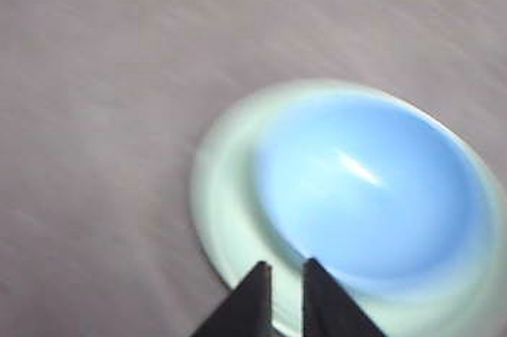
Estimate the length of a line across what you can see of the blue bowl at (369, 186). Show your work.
Real size ≈ 15.9 cm
Edges: (271, 125), (477, 258)
Size in the image = √((477 − 271)² + (258 − 125)²) = 245 px
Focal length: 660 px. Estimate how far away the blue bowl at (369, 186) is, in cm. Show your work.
Distance = focal length × real size / size in the image = 660 × 15.9 / 245 = 42.8 cm
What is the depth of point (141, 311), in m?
0.386
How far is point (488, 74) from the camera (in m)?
0.554
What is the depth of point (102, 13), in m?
0.544
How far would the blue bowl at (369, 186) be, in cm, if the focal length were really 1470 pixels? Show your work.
Distance = focal length × real size / size in the image = 1470 × 15.9 / 245 = 95.4 cm
